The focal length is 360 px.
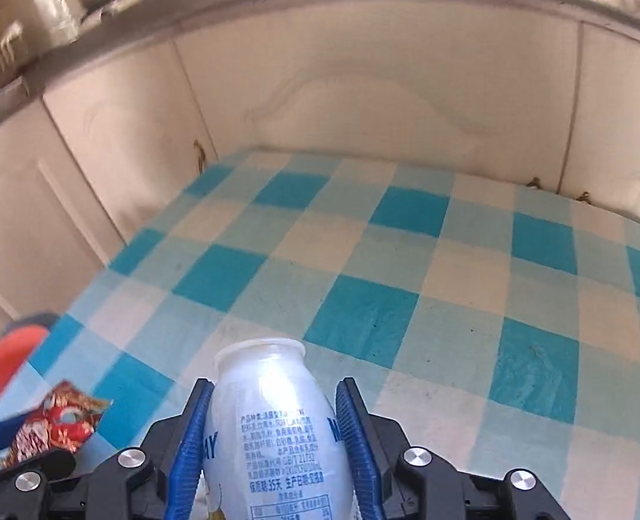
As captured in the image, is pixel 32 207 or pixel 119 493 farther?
pixel 32 207

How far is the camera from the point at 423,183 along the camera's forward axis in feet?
1.011

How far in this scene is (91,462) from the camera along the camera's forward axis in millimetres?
159

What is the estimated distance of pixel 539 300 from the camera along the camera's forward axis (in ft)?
0.671

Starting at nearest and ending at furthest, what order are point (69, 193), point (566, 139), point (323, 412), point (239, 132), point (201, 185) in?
point (323, 412) → point (566, 139) → point (201, 185) → point (239, 132) → point (69, 193)

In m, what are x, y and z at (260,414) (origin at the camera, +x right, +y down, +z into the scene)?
(-0.015, 0.039, 0.085)

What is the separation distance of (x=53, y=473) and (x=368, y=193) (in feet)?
0.984

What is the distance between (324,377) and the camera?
18.9 centimetres

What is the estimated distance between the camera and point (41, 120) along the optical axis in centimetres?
52.9

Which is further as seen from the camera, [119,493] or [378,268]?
[378,268]

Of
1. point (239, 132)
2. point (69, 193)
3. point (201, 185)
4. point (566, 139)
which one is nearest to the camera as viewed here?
point (566, 139)

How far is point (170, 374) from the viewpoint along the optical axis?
0.662 feet

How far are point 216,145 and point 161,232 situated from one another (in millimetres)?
173

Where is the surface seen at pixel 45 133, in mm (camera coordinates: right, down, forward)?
(-541, -278, 545)

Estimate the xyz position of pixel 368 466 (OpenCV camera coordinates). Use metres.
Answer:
(0.012, 0.047, 0.074)

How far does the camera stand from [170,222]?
0.324 meters

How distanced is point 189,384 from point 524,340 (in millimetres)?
202

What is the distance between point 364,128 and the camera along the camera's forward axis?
0.337 m

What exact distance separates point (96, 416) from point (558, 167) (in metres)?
0.388

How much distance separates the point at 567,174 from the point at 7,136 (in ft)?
2.791

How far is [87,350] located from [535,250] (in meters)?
0.343

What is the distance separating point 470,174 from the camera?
0.311 metres
